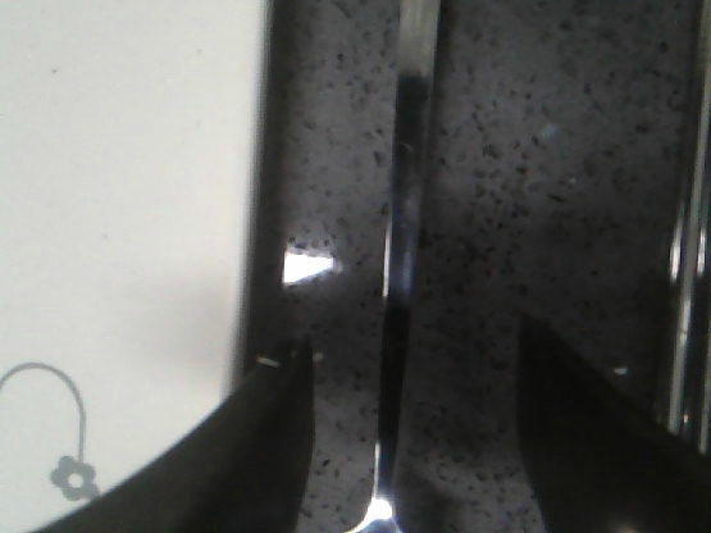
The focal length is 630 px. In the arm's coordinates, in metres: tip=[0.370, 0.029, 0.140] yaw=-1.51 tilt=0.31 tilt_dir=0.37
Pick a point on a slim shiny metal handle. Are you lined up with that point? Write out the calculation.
Slim shiny metal handle: at (696, 270)
Going straight down, the gripper lands at: (432, 343)
Gap right in the image: about 0.057 m
Gap up in the image: about 0.017 m
Image right, in the arm's axes = (cos(yaw), sin(yaw)) = (cos(-1.51), sin(-1.51)) = (0.061, -0.998)
Image up, in the arm's axes = (-sin(yaw), cos(yaw)) = (0.998, 0.061)
Move = gap right * image right + gap up * image up = 0.057 * (0.061, -0.998) + 0.017 * (0.998, 0.061) = (0.020, -0.056) m
Goal = tip + move = (0.370, 0.029) + (0.020, -0.056) = (0.390, -0.027) m
Length of the move = sqrt(0.020^2 + (-0.056)^2) = 0.059 m
Lined up (within 0.02 m)? 0.059 >= 0.02, so no
